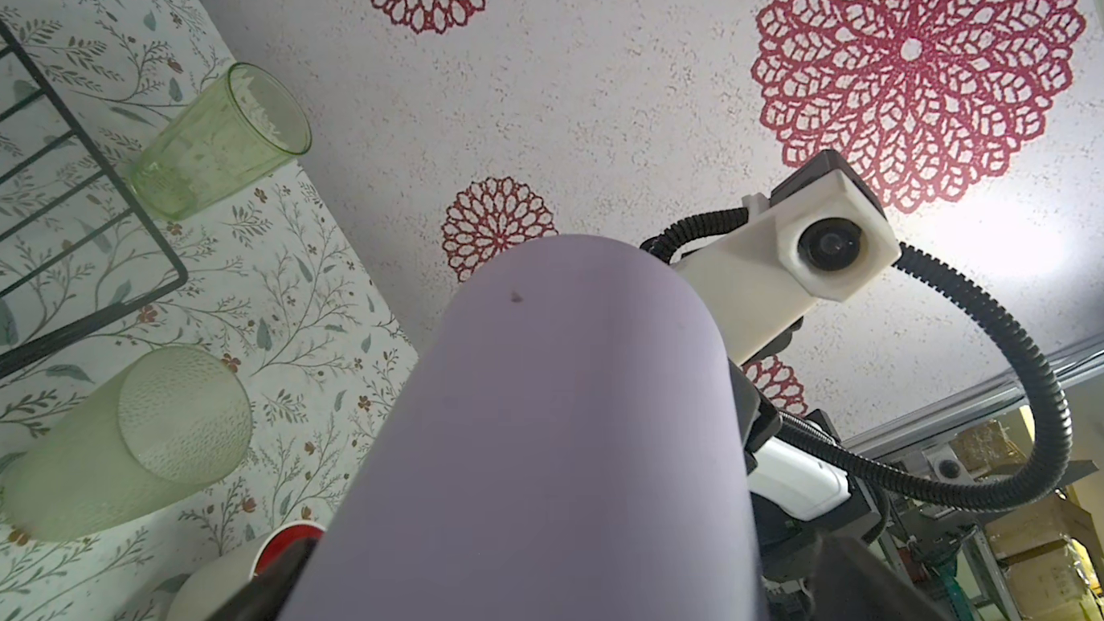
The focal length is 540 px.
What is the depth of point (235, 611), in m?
0.07
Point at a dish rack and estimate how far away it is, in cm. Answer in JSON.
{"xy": [13, 249], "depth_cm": 37.1}
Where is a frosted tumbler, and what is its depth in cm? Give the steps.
Location: (153, 439)
Edge pixels: (88, 396), (161, 507)
Apparent size = √((161 − 88)² + (507 − 396)²) = 133 px
True size ≈ 6.7 cm
Distance = focal length × true size / apparent size = 540 × 6.7 / 133 = 27.2 cm
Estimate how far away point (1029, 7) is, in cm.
62.9
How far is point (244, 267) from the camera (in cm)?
55.0
